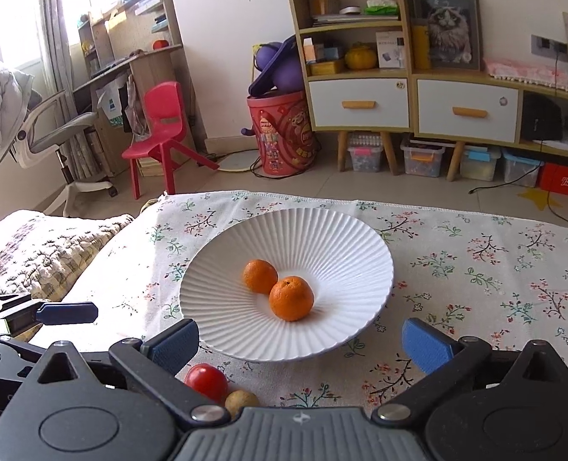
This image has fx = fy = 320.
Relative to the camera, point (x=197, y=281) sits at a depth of 0.322 m.
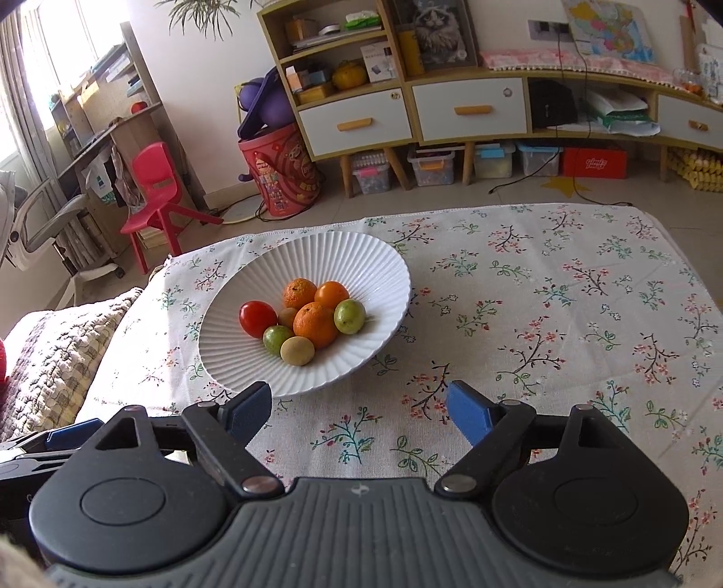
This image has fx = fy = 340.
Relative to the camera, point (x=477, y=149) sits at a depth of 1.040 m.
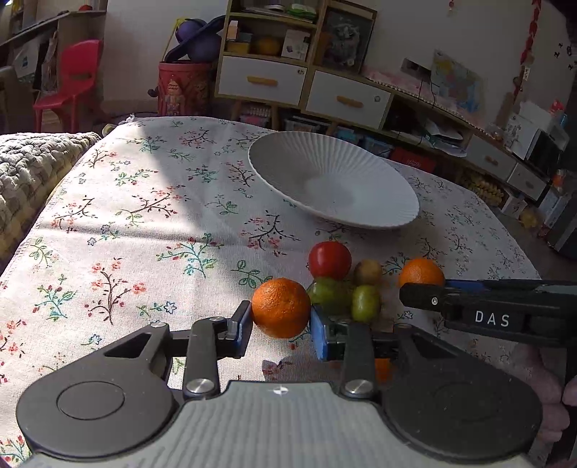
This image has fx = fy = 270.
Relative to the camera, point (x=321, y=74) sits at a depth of 0.964 m.
